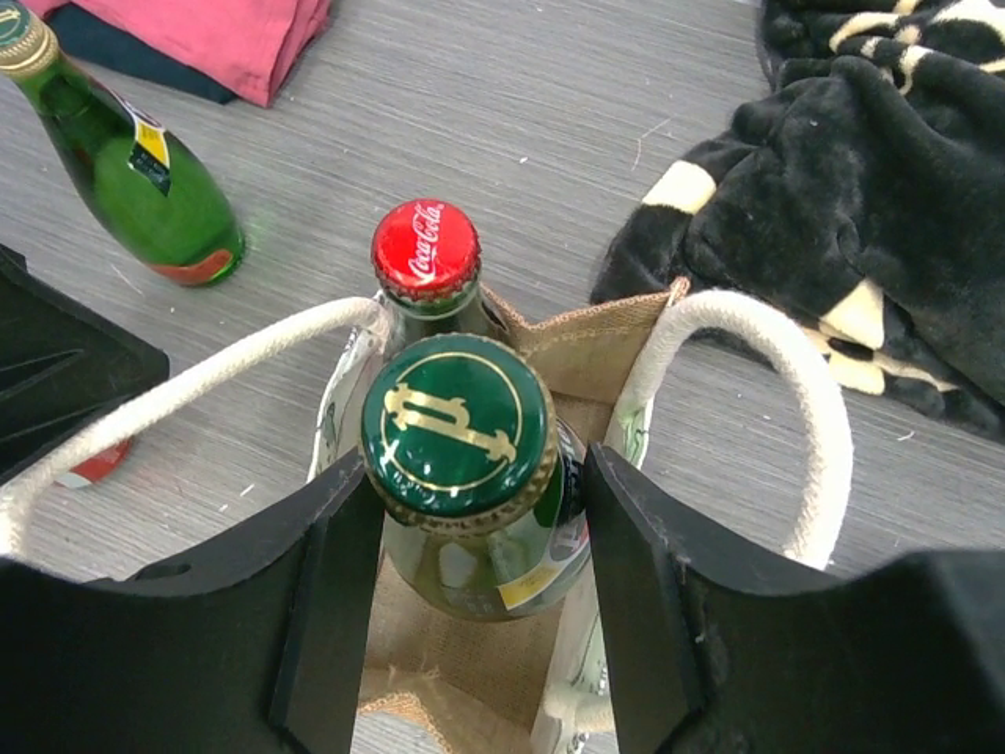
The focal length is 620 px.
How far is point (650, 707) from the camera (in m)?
0.09
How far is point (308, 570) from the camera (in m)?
0.09
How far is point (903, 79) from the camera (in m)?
0.36
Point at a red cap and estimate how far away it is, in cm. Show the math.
Pixel: (427, 252)
Opposite edges: (372, 248), (479, 248)
Size in the image = 479 - 372 = 107 px
Actual size ~ 2.7 cm
Depth = focal length * actual size / size in the image = 620 * 2.7 / 107 = 15.6 cm
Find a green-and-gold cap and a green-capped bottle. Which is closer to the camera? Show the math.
Green-and-gold cap: at (459, 440), depth ~ 11.2 cm
Green-capped bottle: at (148, 189), depth ~ 32.3 cm
Comparison: 11.2 < 32.3
Answer: green-and-gold cap
